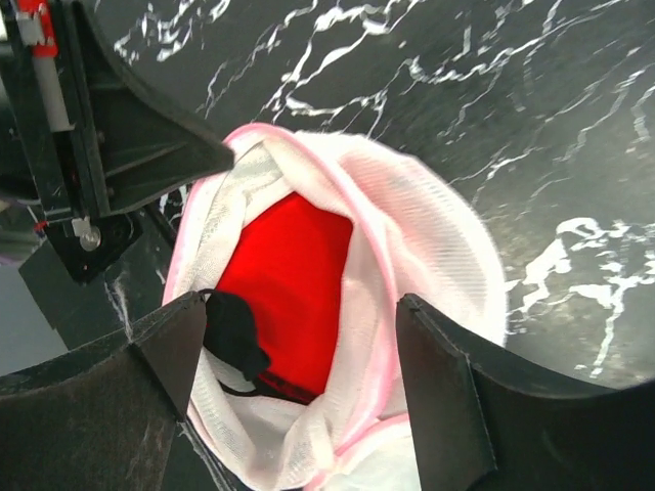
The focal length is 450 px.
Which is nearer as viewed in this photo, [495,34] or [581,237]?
[581,237]

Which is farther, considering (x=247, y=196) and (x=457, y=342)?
(x=247, y=196)

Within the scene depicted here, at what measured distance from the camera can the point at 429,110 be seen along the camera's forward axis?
0.289 metres

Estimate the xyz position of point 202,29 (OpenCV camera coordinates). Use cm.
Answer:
(-9.7, -16.7, 34.1)

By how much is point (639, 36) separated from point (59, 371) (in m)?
0.328

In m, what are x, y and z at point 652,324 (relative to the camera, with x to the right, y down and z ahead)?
(0.180, 0.044, 0.245)

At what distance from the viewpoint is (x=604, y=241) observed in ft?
0.838

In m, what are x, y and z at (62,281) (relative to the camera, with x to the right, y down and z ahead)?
(-0.215, 0.029, 0.354)

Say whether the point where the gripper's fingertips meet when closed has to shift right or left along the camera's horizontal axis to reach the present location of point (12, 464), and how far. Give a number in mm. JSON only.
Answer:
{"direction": "left", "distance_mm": 31}

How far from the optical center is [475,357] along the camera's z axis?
0.087 meters

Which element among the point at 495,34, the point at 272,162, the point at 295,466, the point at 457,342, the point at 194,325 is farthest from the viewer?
the point at 495,34

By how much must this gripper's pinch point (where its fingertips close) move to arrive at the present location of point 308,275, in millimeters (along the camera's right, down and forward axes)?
(-1, -2, 97)

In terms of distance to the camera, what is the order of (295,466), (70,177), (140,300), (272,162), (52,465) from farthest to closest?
(140,300) > (272,162) > (295,466) > (70,177) > (52,465)

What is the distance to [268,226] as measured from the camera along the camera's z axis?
255 millimetres

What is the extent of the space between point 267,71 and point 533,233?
0.213 meters

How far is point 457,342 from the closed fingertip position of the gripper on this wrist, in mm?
65

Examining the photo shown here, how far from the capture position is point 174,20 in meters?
0.349

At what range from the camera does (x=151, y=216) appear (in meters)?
0.338

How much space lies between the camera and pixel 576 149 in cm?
26.4

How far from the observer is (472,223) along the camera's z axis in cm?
22.5

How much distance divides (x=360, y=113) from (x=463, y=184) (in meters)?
0.084

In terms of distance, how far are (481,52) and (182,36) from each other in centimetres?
22.4

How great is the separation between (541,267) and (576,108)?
0.097 meters

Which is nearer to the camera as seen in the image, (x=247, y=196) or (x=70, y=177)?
(x=70, y=177)

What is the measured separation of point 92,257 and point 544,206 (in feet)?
1.074

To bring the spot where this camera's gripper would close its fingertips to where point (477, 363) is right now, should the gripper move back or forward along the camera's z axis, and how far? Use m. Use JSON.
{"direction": "back", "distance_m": 0.066}

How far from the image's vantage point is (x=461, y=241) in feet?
0.718
